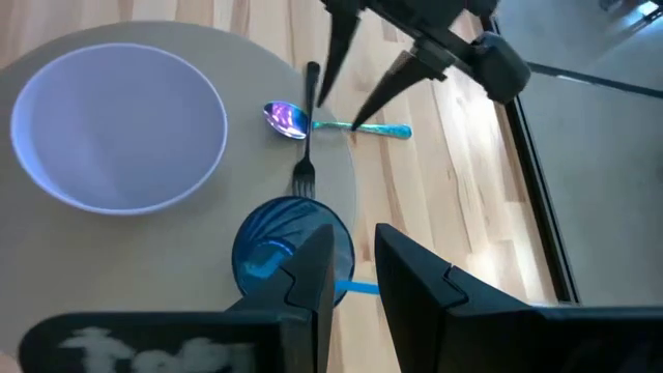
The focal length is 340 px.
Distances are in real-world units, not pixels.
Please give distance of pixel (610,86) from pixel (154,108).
Approx. 294.2 centimeters.
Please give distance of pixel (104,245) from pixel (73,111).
Approx. 11.8 centimeters.
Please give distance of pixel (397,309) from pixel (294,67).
Approx. 38.8 centimeters.
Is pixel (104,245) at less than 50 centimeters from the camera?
Yes.
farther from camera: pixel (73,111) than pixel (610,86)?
No.
